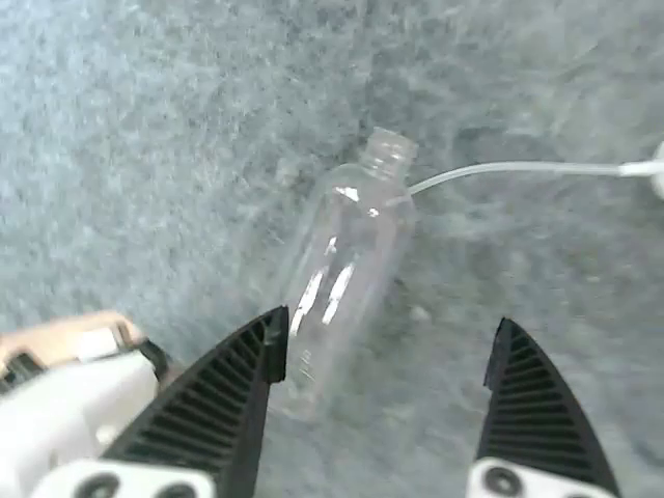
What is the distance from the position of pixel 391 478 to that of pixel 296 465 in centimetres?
4.6

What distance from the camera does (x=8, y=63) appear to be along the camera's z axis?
21.6cm

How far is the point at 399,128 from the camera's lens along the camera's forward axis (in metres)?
0.206

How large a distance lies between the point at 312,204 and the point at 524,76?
4.14 inches

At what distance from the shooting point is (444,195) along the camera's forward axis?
0.207 m

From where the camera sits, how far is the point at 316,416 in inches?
8.70

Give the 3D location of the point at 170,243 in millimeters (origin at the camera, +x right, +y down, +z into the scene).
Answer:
(-79, -3, 218)

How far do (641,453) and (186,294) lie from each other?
0.724 feet

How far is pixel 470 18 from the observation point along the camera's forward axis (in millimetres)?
198

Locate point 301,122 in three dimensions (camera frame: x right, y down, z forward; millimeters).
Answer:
(-17, -57, 208)

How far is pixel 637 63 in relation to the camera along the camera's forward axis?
19.4 cm

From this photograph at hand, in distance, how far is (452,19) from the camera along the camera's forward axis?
0.651 ft

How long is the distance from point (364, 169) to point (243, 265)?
70mm

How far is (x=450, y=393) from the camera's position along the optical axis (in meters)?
0.215

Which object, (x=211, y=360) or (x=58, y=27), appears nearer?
(x=211, y=360)

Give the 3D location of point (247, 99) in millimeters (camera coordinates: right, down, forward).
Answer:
(-41, -67, 208)

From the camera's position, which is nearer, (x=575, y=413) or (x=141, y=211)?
(x=575, y=413)

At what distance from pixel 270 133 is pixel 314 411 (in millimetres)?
130

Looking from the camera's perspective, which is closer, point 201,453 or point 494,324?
point 201,453

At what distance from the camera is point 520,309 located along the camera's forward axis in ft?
0.686

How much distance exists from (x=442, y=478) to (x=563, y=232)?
0.413ft
